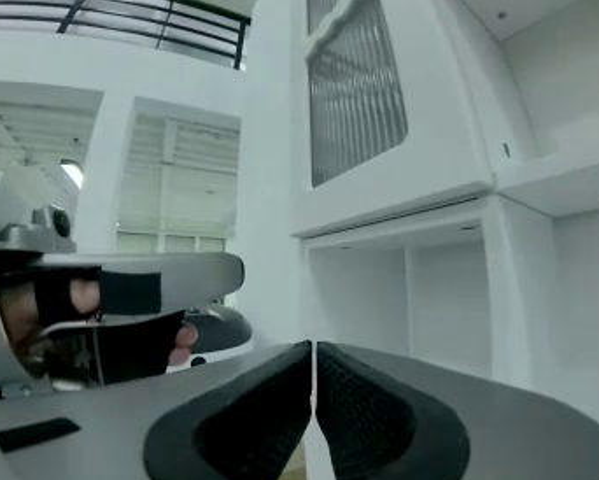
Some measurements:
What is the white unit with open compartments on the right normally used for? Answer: Storing or displaying items.
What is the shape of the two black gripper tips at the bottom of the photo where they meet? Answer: The two black tips taper towards each other and meet at a narrow point.
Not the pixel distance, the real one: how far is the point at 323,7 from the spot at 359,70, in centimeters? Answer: 21.6cm
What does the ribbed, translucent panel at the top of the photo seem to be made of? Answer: The panel seems to be made of ribbed glass or a similar clear material.
